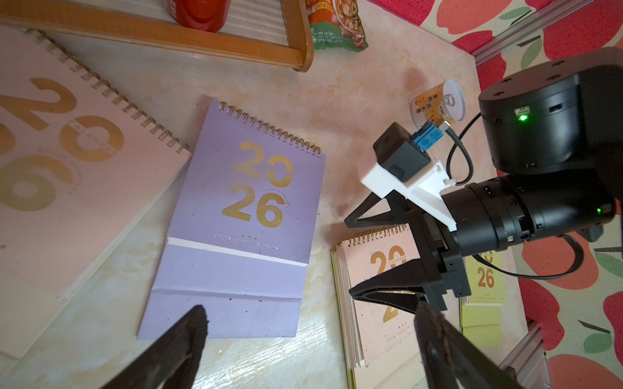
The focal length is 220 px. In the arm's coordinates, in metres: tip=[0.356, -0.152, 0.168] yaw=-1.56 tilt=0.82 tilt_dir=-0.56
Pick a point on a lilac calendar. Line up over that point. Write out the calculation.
Lilac calendar: at (234, 261)
Where the gripper would land: (233, 268)
Gap right in the image ≈ 0.000 m
Gap up in the image ≈ 0.007 m
Image right, in the arm's axes = (cos(yaw), sin(yaw)) = (cos(-1.56), sin(-1.56)) = (0.011, -1.000)
Image up, in the arm's axes = (-sin(yaw), cos(yaw)) = (1.000, 0.011)
Move = gap right × image right + gap up × image up = 0.000 × (0.011, -1.000) + 0.007 × (1.000, 0.011) = (0.007, 0.000) m
Goal = tip + move = (0.356, -0.152) + (0.007, 0.000) = (0.363, -0.152) m
Distance to move = √(0.007² + 0.000²) = 0.007 m
Lined up already (within 0.02 m)? 0.007 < 0.02, so yes
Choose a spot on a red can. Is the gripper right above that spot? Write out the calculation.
Red can: at (195, 14)
Where the gripper would land: (233, 268)
Gap right in the image ≈ -0.057 m
Gap up in the image ≈ 0.229 m
Image right, in the arm's axes = (cos(yaw), sin(yaw)) = (cos(-1.56), sin(-1.56)) = (0.011, -1.000)
Image up, in the arm's axes = (-sin(yaw), cos(yaw)) = (1.000, 0.011)
Move = gap right × image right + gap up × image up = -0.057 × (0.011, -1.000) + 0.229 × (1.000, 0.011) = (0.228, 0.060) m
Goal = tip + move = (0.356, -0.152) + (0.228, 0.060) = (0.584, -0.092) m
Distance to move = √(0.228² + 0.060²) = 0.236 m
Lined up (within 0.02 m)? 0.236 ≥ 0.02, so no
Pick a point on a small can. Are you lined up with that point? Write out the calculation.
Small can: at (438, 106)
Where the gripper would land: (233, 268)
Gap right in the image ≈ 0.326 m
Gap up in the image ≈ 0.241 m
Image right, in the arm's axes = (cos(yaw), sin(yaw)) = (cos(-1.56), sin(-1.56)) = (0.011, -1.000)
Image up, in the arm's axes = (-sin(yaw), cos(yaw)) = (1.000, 0.011)
Move = gap right × image right + gap up × image up = 0.326 × (0.011, -1.000) + 0.241 × (1.000, 0.011) = (0.245, -0.323) m
Goal = tip + move = (0.356, -0.152) + (0.245, -0.323) = (0.601, -0.475) m
Distance to move = √(0.245² + (-0.323)²) = 0.405 m
Lined up (within 0.02 m)? 0.405 ≥ 0.02, so no
